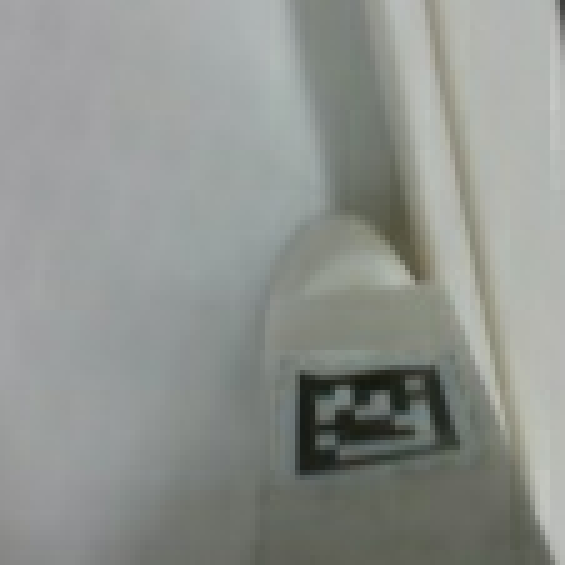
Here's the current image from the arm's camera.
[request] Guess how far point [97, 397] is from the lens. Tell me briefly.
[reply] Depth: 0.167 meters.
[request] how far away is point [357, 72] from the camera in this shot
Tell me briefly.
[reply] 0.162 meters.
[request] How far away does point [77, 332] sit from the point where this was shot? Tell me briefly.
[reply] 0.165 meters from the camera.
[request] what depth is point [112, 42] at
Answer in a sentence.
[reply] I'd say 0.159 meters.
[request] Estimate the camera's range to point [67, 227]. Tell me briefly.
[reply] 0.162 meters or so.
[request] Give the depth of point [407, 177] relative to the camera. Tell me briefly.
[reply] Roughly 0.155 meters from the viewpoint.
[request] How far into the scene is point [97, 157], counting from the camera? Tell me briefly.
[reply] Somewhere near 0.161 meters.
